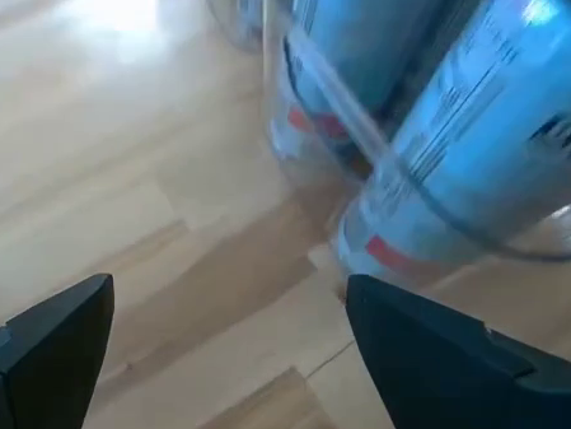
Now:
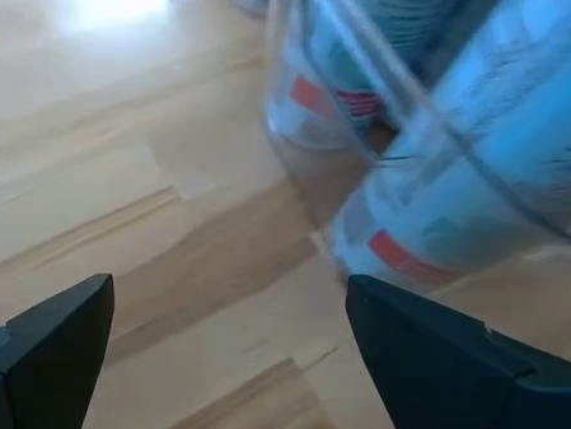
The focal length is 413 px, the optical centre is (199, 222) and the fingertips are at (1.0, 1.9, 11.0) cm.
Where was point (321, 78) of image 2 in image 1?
[307, 112]
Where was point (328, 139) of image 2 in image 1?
[325, 157]
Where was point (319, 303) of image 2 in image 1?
[320, 315]
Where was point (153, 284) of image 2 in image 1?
[168, 308]
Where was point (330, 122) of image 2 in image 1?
[322, 146]
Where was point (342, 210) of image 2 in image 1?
[343, 218]
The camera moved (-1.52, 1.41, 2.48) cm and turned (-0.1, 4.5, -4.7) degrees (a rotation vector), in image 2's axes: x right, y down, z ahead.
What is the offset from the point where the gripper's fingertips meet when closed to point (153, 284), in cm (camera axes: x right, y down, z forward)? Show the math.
Same point in image 1: (168, 308)
Lens distortion: small
With the camera's turn undone = (168, 308) rotated by (0.1, -4.5, 4.7) degrees = (128, 304)
Parallax in x = 128 − 153 = -25 px
Pixels from centre = 128 − 199 = -71 px
Depth = (focal length × move right − pixels from centre × move ahead) / parallax = (413 × (-1.52) − (-71) × 2.48) / (-25) = (-627.76 − (-176.08)) / (-25) = -451.68 / (-25) = 18.1 cm
Right of the camera = (x − centre x) × depth / focal length = (153 − 199) × 18.1 / 413 = -2.0 cm
Down from the camera = (y − centre y) × depth / focal length = (284 − 222) × 18.1 / 413 = 2.7 cm
From the fingertips = (right, down, depth) − fingertips = (-2.0, 2.7, 18.1) − (1.0, 1.9, 11.0) = (-3.0, 0.8, 7.1) cm
Would closing now pinch that exact spot? no
